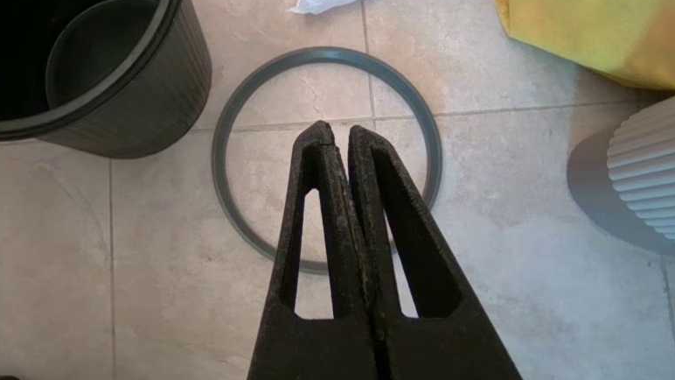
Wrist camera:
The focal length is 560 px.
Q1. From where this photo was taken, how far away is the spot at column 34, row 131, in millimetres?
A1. around 364 mm

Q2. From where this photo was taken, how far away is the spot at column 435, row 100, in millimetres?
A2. around 645 mm

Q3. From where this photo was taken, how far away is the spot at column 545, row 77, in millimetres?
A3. around 651 mm

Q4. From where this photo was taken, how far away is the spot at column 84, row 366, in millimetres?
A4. around 606 mm

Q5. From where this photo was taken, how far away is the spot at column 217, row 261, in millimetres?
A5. around 623 mm

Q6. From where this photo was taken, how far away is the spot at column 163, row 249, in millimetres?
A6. around 621 mm

